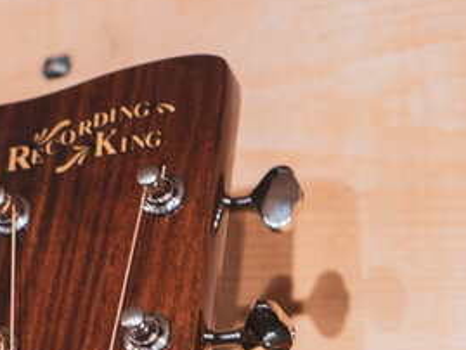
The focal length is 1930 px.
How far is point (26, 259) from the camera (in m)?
0.476
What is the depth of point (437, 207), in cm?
51.9
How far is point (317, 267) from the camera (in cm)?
52.7
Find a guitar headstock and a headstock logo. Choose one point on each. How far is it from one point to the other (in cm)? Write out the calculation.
Guitar headstock: at (77, 347), depth ≈ 46.0 cm
Headstock logo: at (89, 137), depth ≈ 48.1 cm
Difference in the image plane ≈ 5.2 cm
Depth difference = 48.1 - 46.0 = 2.1 cm
Straight-line distance = √(difference in the image plane² + depth difference²) = √(5.2² + 2.1²) = 5.6 cm
